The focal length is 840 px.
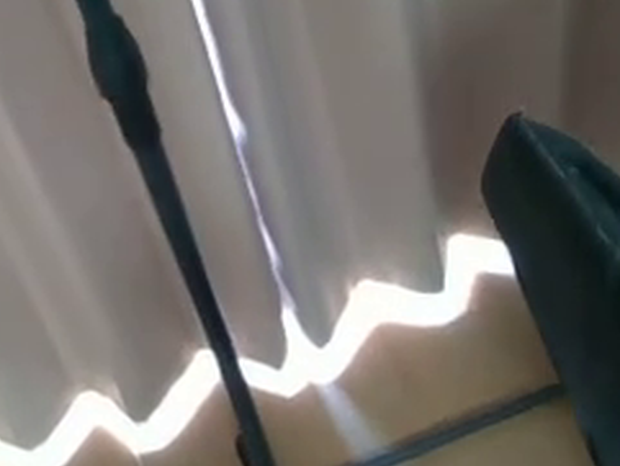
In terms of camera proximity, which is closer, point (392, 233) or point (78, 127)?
point (78, 127)

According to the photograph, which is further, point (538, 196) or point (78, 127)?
point (78, 127)

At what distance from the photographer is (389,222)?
1.180 meters

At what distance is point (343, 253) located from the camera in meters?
1.190

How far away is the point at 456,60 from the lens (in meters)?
1.024

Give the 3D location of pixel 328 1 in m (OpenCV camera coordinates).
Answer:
(0.016, -0.242, 0.889)

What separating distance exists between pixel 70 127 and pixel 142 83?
0.389 m

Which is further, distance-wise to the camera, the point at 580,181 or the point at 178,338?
the point at 178,338

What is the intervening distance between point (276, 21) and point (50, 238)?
13.94 inches

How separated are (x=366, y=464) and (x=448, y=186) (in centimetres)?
38.1

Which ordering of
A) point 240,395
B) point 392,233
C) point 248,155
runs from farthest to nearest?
point 392,233 → point 248,155 → point 240,395

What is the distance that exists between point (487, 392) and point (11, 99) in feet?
2.476

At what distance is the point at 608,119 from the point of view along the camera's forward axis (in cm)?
121.8

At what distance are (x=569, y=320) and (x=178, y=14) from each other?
72.9 cm

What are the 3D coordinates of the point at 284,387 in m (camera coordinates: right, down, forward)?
(-0.043, 0.222, 1.255)

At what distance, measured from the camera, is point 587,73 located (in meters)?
1.139

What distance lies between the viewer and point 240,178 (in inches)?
38.83

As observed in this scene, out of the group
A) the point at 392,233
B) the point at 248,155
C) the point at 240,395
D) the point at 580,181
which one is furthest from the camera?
the point at 392,233

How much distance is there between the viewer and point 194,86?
2.868 feet

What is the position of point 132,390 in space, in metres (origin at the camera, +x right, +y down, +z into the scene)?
(-0.253, 0.223, 1.186)

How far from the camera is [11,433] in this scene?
1.185 m

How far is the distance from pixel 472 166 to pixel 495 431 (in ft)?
1.133

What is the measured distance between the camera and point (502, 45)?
1.042 metres
